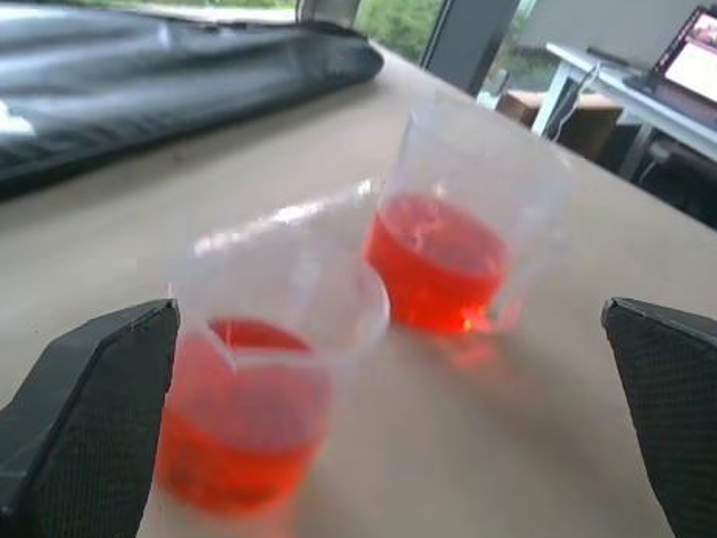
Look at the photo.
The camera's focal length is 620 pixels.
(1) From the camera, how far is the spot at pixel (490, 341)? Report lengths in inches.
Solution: 13.2 in
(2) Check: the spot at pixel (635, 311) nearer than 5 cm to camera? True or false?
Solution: false
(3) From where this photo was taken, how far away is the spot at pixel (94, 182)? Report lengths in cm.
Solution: 32.3 cm
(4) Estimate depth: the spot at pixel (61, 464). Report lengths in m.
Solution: 0.061 m
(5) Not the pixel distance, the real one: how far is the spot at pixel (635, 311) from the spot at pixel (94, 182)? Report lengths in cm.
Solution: 29.3 cm
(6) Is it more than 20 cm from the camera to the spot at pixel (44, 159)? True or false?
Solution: true
